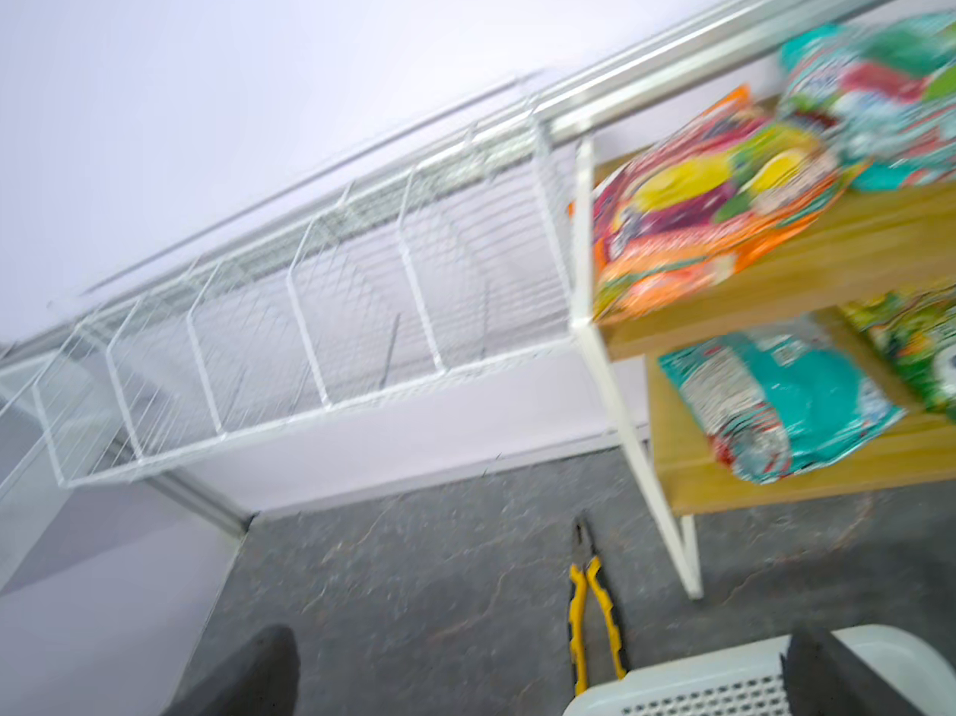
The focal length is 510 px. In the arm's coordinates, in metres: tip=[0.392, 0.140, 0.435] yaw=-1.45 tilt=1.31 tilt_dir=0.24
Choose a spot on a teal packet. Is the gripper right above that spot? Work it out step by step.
Teal packet: at (933, 94)
Where the gripper would land: below the picture
Error right in the picture ~ 0.181 m
Error up in the picture ~ 0.219 m
Picture right, in the arm's axes = (cos(yaw), sin(yaw)) = (cos(-1.45), sin(-1.45)) = (0.121, -0.993)
Picture up, in the arm's axes = (-sin(yaw), cos(yaw)) = (0.993, 0.121)
Move = error right * picture right + error up * picture up = 0.181 * (0.121, -0.993) + 0.219 * (0.993, 0.121) = (0.239, -0.153) m
Goal = tip + move = (0.392, 0.140) + (0.239, -0.153) = (0.631, -0.013) m
Distance to move = sqrt(0.239**2 + (-0.153)**2) = 0.284 m
Lined up (within 0.02 m)? 0.284 >= 0.02, so no
